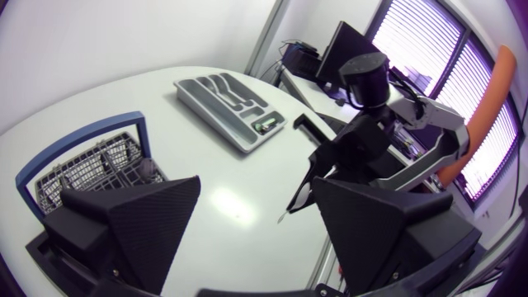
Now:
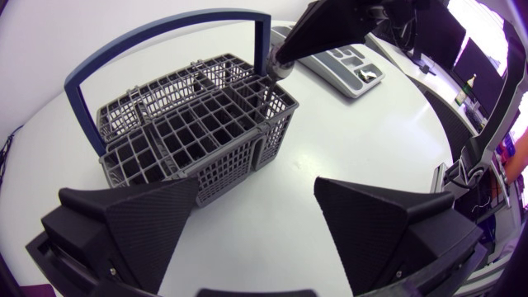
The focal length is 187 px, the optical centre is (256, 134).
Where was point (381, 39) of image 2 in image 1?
[297, 76]
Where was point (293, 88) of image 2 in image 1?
[188, 147]
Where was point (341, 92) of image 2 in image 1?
[235, 147]
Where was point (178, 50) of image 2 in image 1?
[95, 104]
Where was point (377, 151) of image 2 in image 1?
[266, 201]
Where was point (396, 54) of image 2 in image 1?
[310, 90]
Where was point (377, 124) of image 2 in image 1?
[269, 175]
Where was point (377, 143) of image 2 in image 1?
[267, 193]
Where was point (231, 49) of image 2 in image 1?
[140, 105]
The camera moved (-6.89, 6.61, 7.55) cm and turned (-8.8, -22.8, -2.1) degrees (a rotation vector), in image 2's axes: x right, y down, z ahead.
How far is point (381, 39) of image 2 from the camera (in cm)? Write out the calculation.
In image 1: (297, 76)
Lens distortion: too large to triangulate
Depth ≈ 100.5 cm
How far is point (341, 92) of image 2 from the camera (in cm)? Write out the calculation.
In image 1: (235, 147)
Lens distortion: too large to triangulate
Depth ≈ 44.7 cm
